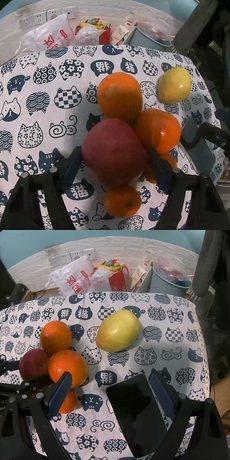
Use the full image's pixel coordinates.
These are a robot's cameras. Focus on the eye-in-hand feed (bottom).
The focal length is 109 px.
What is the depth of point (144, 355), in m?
0.200
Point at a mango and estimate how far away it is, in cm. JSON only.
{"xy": [119, 331], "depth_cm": 15.6}
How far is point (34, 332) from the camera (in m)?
0.227
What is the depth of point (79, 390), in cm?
18.2
